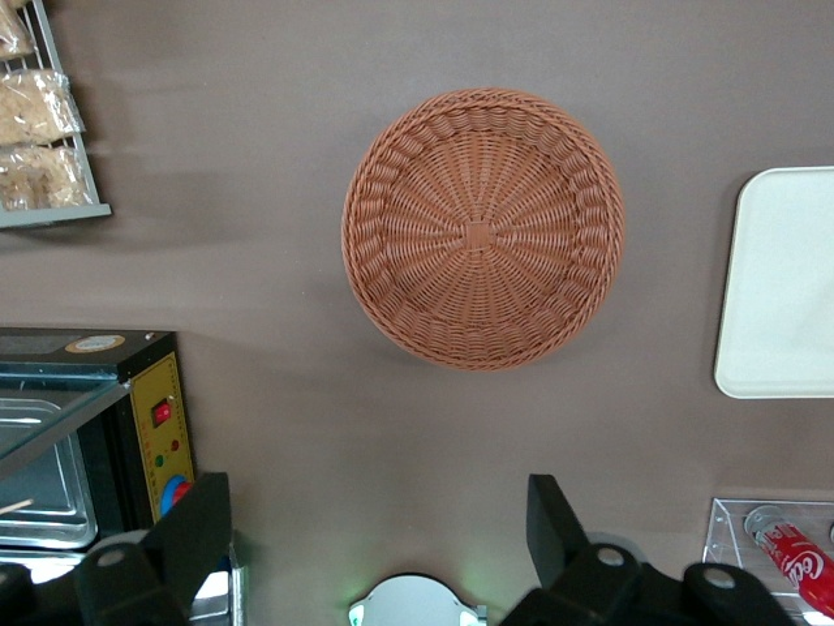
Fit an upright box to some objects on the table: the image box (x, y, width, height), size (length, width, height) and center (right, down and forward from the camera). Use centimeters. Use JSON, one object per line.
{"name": "round wicker basket", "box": [343, 89, 281, 281], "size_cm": [28.2, 28.2, 6.0], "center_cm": [6.7, -8.2, 54.9]}

